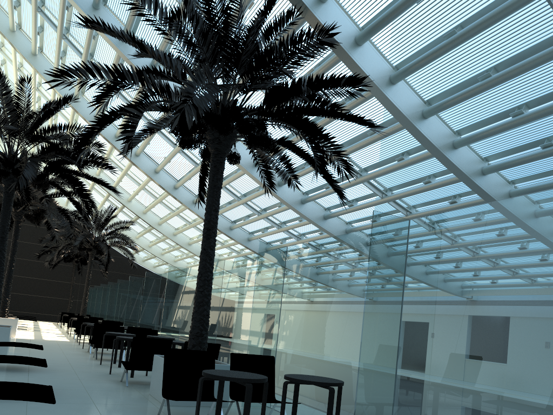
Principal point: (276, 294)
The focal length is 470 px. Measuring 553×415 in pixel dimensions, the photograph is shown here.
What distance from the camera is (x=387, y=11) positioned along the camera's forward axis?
768cm

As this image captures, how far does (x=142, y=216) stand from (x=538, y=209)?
75.2 feet

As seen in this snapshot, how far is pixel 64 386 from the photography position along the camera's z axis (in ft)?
24.9

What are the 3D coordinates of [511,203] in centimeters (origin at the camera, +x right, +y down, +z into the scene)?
(206, -80, 413)

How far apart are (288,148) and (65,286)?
30.5 m

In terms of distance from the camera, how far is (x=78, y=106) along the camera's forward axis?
1761cm

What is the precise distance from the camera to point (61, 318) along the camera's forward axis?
27.7 m

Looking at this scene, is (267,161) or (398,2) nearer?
(398,2)

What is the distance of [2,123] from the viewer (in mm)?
10620

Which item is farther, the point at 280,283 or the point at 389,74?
the point at 389,74

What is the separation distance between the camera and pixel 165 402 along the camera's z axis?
682 centimetres

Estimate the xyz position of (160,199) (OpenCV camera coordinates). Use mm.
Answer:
(-5293, -4365, 21412)

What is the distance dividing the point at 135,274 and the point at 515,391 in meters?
35.5

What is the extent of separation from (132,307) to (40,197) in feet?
17.5

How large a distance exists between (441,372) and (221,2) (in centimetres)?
616

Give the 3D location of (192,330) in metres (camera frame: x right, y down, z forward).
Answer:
(-1.35, 0.57, 7.56)

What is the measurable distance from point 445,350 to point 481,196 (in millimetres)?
6852

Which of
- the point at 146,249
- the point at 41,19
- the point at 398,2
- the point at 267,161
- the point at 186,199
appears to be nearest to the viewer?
the point at 398,2

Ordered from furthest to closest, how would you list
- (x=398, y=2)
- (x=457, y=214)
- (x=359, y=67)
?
(x=359, y=67), (x=398, y=2), (x=457, y=214)

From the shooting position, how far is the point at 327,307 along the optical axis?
21.3 ft

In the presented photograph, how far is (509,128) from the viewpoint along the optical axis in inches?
335

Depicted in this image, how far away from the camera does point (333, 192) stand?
1344cm
